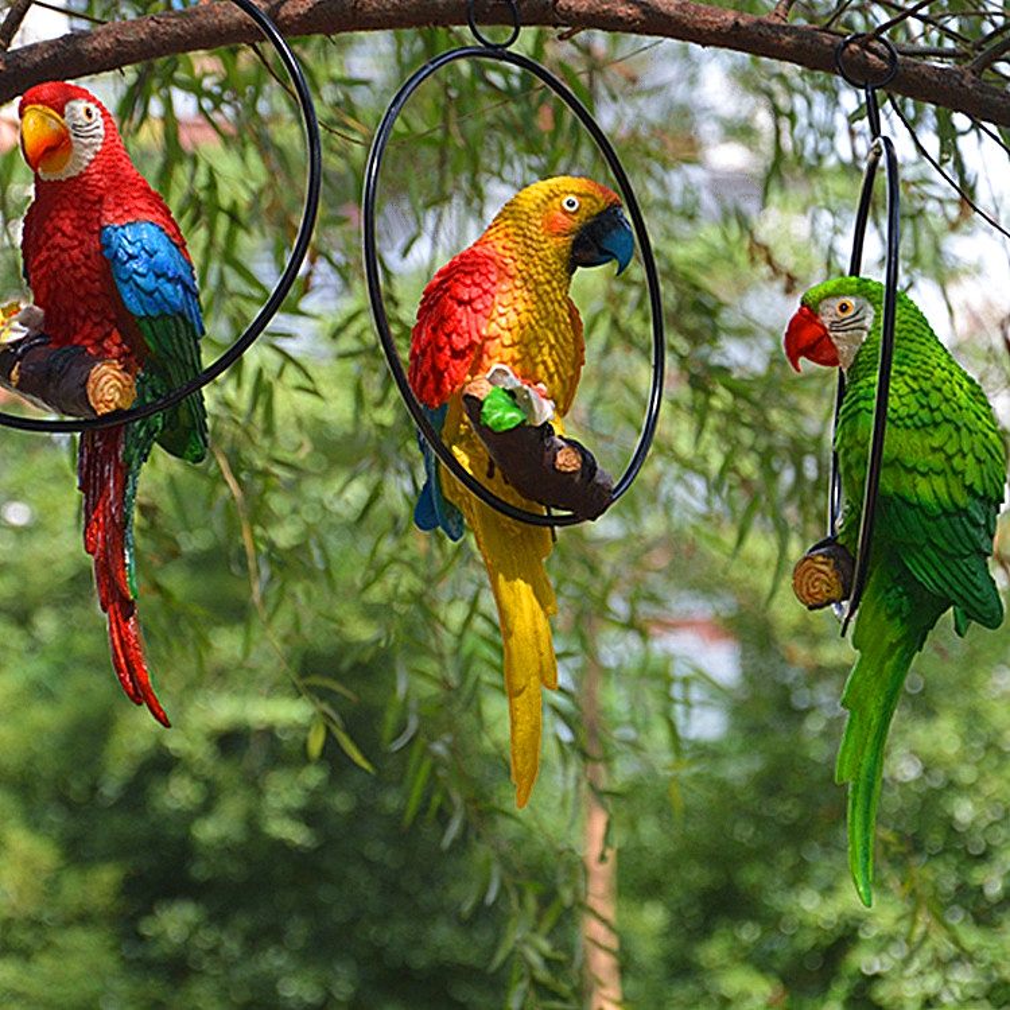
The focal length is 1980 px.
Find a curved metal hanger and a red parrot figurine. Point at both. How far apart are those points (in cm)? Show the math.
Curved metal hanger: pixel (885, 322), depth: about 91.6 cm
Red parrot figurine: pixel (116, 318), depth: about 95.5 cm
Offset across the image: about 36.3 cm
Depth offset = 95.5 - 91.6 = 3.9 cm
Straight-line distance = sqrt(offset across the image^2 + depth offset^2) = sqrt(36.3^2 + 3.9^2) = 36.5 cm
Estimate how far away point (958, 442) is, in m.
0.98
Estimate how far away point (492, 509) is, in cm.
96.1
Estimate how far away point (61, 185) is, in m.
0.97
